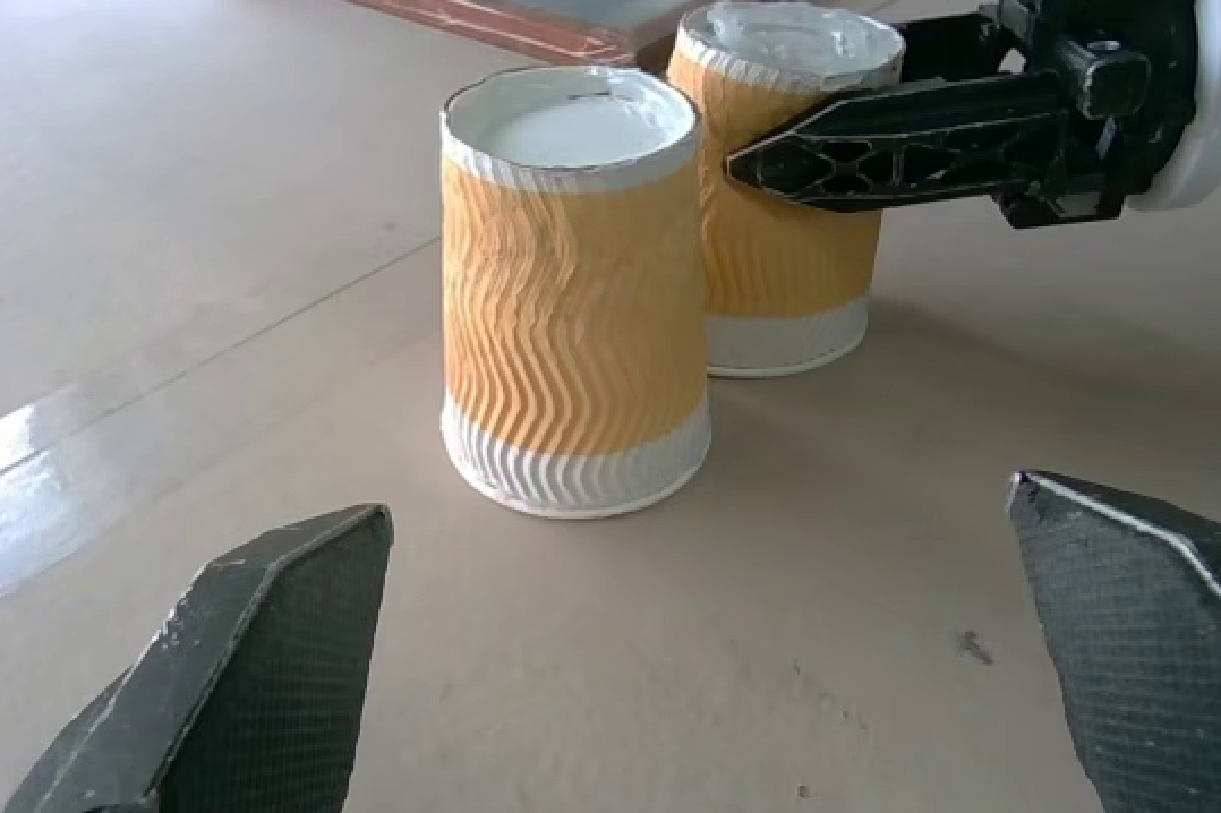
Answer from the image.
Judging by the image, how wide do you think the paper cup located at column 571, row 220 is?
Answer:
~6.1 centimeters
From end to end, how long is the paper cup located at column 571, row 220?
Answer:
~10.4 centimeters
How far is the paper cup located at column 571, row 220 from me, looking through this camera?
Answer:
~18.1 centimeters
